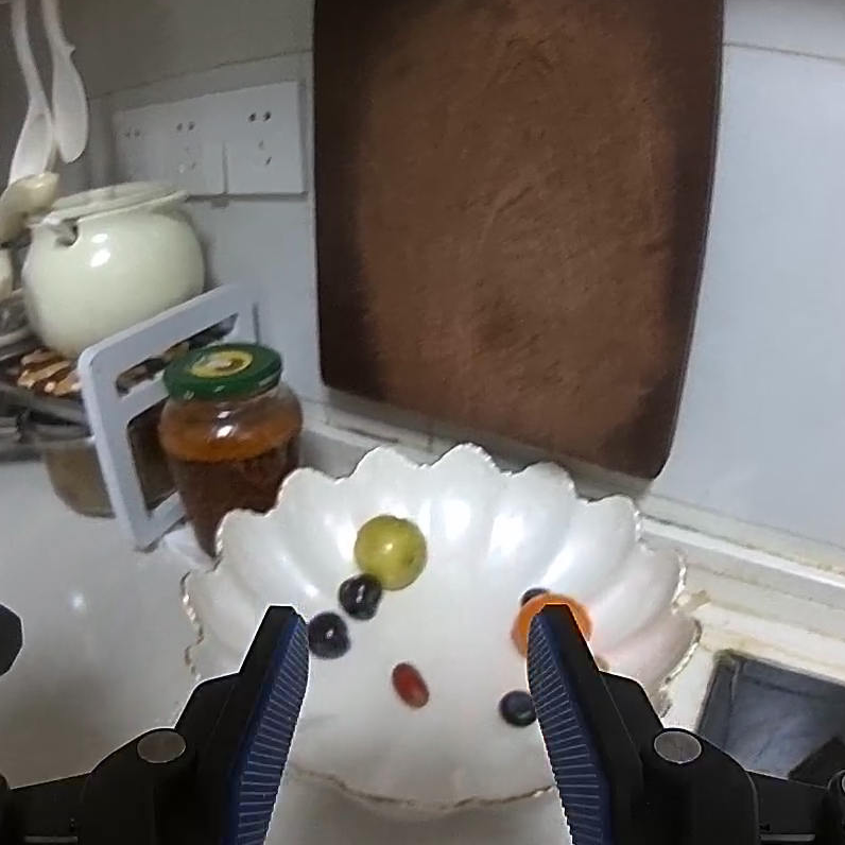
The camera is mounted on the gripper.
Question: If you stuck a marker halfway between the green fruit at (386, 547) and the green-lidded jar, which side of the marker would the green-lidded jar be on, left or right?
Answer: Left.

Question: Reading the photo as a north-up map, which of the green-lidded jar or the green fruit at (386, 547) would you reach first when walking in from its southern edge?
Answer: The green fruit.

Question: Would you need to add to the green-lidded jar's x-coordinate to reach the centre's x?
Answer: Yes.

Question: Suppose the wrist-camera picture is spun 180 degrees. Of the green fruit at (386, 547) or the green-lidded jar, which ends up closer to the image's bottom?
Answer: The green-lidded jar.

